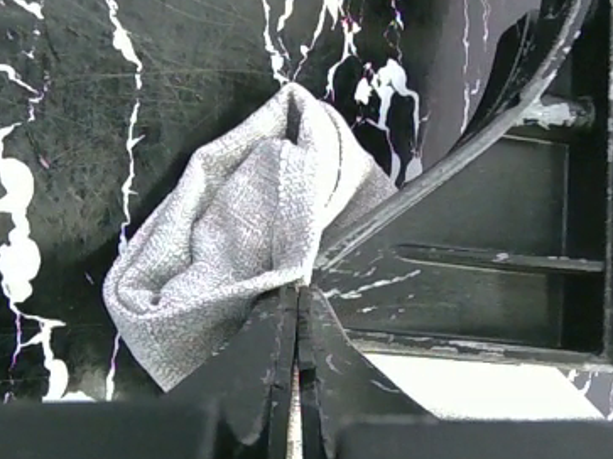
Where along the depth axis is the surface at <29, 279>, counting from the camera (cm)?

Roughly 13.3 cm.

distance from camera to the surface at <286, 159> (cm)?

The depth is 15.5 cm.

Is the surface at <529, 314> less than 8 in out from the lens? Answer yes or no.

yes

